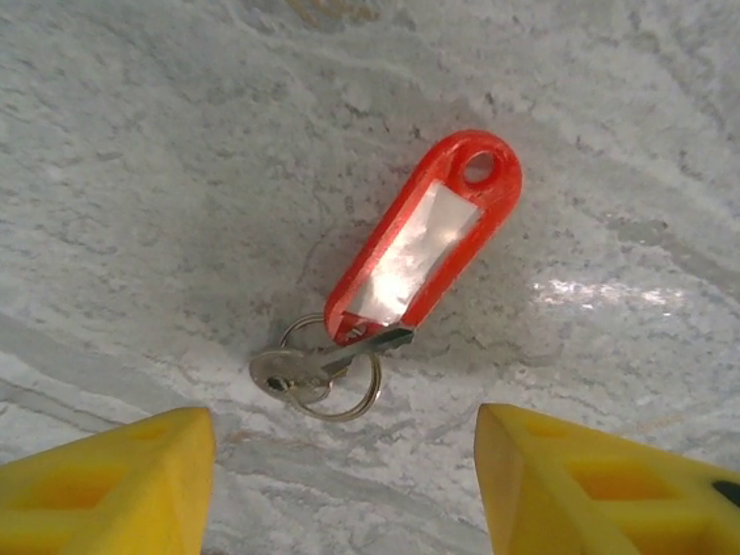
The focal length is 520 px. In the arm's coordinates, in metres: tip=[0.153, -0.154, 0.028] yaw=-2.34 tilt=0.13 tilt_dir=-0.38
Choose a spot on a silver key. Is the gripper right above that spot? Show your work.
Silver key: pixel (302, 369)
Spot straight below the gripper: (345, 375)
Error right in the image ~ -0.009 m
Error up in the image ~ 0.001 m
Image right, in the arm's axes = (cos(yaw), sin(yaw)) = (cos(-2.34), sin(-2.34)) = (-0.696, -0.718)
Image up, in the arm's axes = (-sin(yaw), cos(yaw)) = (0.718, -0.696)
Move = error right * image right + error up * image up = -0.009 * (-0.696, -0.718) + 0.001 * (0.718, -0.696) = (0.007, 0.006) m
New position = tip + move = (0.153, -0.154) + (0.007, 0.006) = (0.160, -0.148) m
Distance to move = sqrt(0.007**2 + 0.006**2) = 0.009 m
Lined up (within 0.02 m)? 0.009 < 0.02, so yes
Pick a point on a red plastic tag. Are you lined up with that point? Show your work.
Red plastic tag: pixel (427, 240)
Spot straight below the gripper: (345, 375)
Error right in the image ~ 0.015 m
Error up in the image ~ 0.032 m
Image right, in the arm's axes = (cos(yaw), sin(yaw)) = (cos(-2.34), sin(-2.34)) = (-0.696, -0.718)
Image up, in the arm's axes = (-sin(yaw), cos(yaw)) = (0.718, -0.696)
Move = error right * image right + error up * image up = 0.015 * (-0.696, -0.718) + 0.032 * (0.718, -0.696) = (0.013, -0.033) m
New position = tip + move = (0.153, -0.154) + (0.013, -0.033) = (0.166, -0.187) m
Distance to move = sqrt(0.013**2 + (-0.033)**2) = 0.035 m
Lined up (within 0.02 m)? 0.035 >= 0.02, so no
